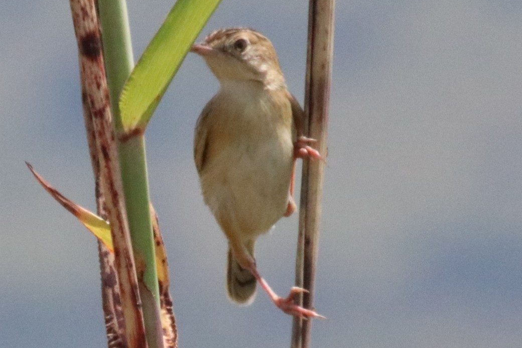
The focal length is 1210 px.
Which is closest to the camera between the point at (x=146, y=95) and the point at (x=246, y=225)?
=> Going with the point at (x=146, y=95).
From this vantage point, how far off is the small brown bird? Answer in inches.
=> Somewhere near 15.6 inches.
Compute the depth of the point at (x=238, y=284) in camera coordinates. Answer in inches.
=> About 18.7 inches from the camera.
